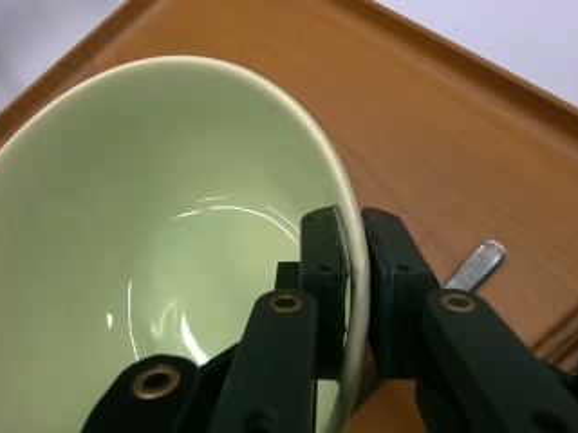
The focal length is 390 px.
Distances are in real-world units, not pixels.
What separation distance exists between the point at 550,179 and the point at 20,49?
0.361 m

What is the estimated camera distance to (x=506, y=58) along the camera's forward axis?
0.581 ft

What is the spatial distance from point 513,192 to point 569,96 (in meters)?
0.053

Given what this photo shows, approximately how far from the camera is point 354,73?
0.649ft

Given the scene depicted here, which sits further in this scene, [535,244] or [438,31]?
[438,31]

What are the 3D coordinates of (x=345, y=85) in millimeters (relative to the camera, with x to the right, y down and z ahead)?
(29, -66, 197)

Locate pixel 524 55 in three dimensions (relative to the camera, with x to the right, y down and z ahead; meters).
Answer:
(0.110, -0.075, 0.175)

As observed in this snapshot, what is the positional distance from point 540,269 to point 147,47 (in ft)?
0.837

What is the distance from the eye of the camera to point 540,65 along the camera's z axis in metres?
0.171

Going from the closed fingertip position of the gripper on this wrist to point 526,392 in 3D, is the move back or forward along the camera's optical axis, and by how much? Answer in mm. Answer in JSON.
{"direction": "back", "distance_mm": 64}

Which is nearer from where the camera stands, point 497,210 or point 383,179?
point 497,210

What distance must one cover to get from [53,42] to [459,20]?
28.0cm

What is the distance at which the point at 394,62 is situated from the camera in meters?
0.192

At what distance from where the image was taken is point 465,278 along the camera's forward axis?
0.476ft

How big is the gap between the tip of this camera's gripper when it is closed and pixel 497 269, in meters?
0.072

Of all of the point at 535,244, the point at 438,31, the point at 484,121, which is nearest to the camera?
the point at 535,244

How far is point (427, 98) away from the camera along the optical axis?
179 mm

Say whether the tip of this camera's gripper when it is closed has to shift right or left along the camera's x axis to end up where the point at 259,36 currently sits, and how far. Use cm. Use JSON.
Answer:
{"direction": "left", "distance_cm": 3.3}

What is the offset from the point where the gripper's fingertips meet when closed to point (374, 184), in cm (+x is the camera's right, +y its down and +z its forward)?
(2.2, -2.0, 6.1)

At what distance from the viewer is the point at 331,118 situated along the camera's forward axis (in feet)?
0.633

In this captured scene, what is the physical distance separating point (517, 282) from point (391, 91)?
10.4 cm

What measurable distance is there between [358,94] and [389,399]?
13.7cm

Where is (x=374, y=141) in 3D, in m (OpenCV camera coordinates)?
(0.040, -0.035, 0.180)

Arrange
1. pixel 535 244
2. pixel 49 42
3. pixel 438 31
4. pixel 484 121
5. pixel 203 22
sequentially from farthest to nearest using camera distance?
1. pixel 49 42
2. pixel 203 22
3. pixel 438 31
4. pixel 484 121
5. pixel 535 244

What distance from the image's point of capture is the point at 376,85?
0.191 m

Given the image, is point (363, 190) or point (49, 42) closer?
point (363, 190)

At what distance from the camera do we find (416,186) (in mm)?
166
